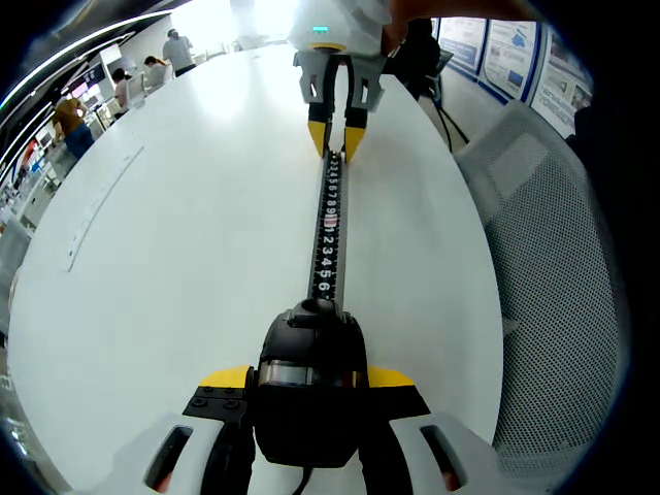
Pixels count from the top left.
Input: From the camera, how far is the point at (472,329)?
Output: 0.15 m
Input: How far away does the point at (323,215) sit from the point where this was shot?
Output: 0.20 m
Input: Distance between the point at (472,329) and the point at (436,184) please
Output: 0.17 m
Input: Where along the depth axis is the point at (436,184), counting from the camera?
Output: 0.23 m
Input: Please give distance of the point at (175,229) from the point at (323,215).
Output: 0.16 m
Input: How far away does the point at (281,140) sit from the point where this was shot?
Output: 0.27 m
